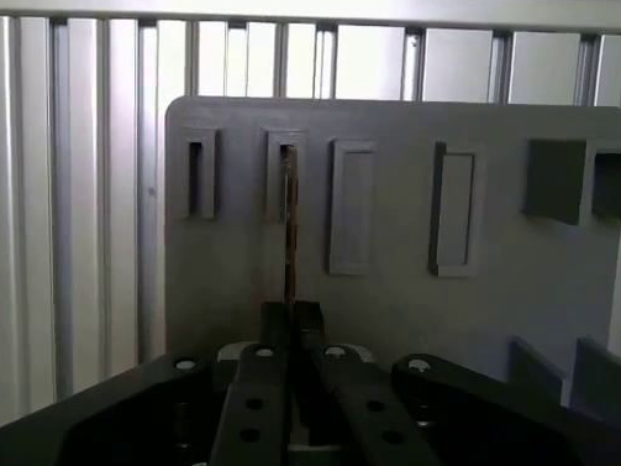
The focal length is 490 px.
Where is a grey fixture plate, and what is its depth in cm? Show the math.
Position in the image: (421, 256)
Edge pixels: (165, 230), (616, 244)
Size in the image = √((616 - 165)² + (244 - 230)²) = 451 px
Real size ≈ 20.6 cm
Depth = focal length · real size / size in the image = 490 · 20.6 / 451 = 22.4 cm
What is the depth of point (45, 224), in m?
0.23
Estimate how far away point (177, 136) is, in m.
0.20
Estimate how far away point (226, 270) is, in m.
0.22
